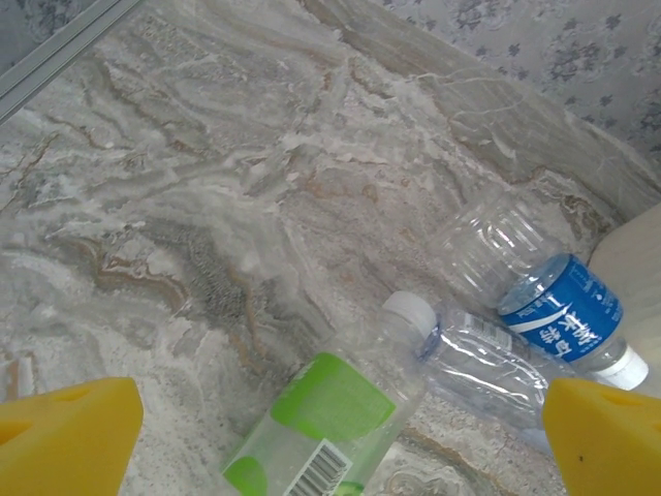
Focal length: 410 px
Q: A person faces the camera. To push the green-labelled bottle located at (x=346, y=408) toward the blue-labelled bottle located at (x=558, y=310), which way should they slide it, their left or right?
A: left
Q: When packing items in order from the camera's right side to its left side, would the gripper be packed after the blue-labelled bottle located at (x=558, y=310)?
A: yes
